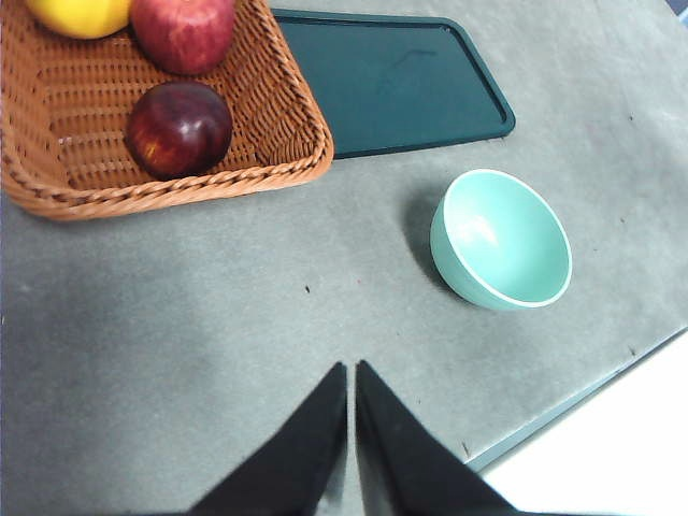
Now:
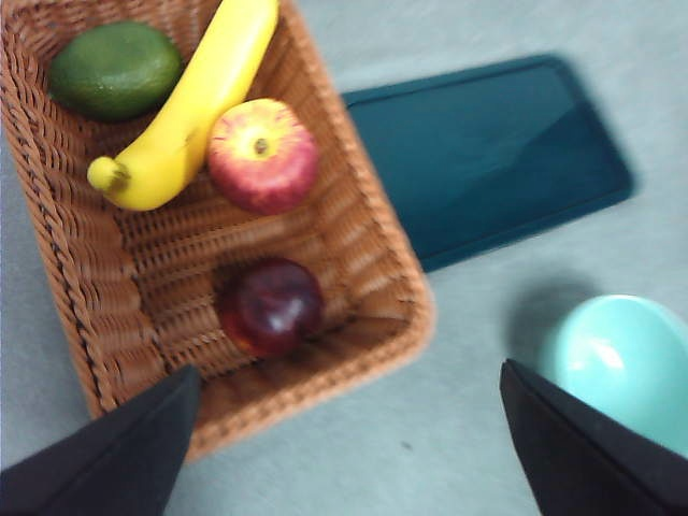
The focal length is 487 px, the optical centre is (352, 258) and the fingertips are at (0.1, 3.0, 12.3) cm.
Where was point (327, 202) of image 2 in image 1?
[244, 70]
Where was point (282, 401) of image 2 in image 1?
[185, 184]
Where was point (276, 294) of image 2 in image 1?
[187, 99]
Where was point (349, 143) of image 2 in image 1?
[267, 15]
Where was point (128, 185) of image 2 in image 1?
out of view
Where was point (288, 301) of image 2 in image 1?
[198, 111]
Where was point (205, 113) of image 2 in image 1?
out of view
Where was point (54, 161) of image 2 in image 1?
out of view
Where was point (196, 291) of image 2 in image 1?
[108, 126]
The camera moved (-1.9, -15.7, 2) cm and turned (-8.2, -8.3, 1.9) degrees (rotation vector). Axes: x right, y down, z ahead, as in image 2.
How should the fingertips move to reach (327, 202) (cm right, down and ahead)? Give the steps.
In image 1: (244, 70)
Lens distortion: small
Corrected for the turn = (244, 70) rotated by (8.2, 8.3, -1.9) degrees = (304, -7)
Parallax in y = -7 - 202 = -209 px
Pixels from centre = -7 - 258 = -265 px
Depth = (focal length · move down - pixels from centre · move ahead) / parallax = (487 · (-15.7) - (-265) · 2) / (-209) = (-7645.9 - (-530)) / (-209) = -7115.9 / (-209) = 34.0 cm
Right of the camera = (x - centre x) · depth / focal length = (327 - 352) · 34.0 / 487 = -1.7 cm
Down from the camera = (y - centre y) · depth / focal length = (202 - 258) · 34.0 / 487 = -3.9 cm
Offset = (right, down, depth) - fingertips = (-1.7, -3.9, 34.0) - (0.1, 3.0, 12.3) = (-1.8, -6.9, 21.7) cm
Between the fingers? no
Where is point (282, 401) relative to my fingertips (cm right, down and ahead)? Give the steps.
In image 1: (185, 184)
Lens distortion: small
Corrected for the turn = (185, 184) rotated by (8.2, 8.3, -1.9) degrees = (253, 119)
Parallax in y = 119 - 401 = -282 px
Pixels from centre = 119 - 258 = -139 px
Depth = (focal length · move down - pixels from centre · move ahead) / parallax = (487 · (-15.7) - (-139) · 2) / (-282) = (-7645.9 - (-278)) / (-282) = -7367.9 / (-282) = 26.1 cm
Right of the camera = (x - centre x) · depth / focal length = (282 - 352) · 26.1 / 487 = -3.8 cm
Down from the camera = (y - centre y) · depth / focal length = (401 - 258) · 26.1 / 487 = 7.7 cm
Offset = (right, down, depth) - fingertips = (-3.8, 7.7, 26.1) - (0.1, 3.0, 12.3) = (-3.9, 4.7, 13.8) cm
Between the fingers? no
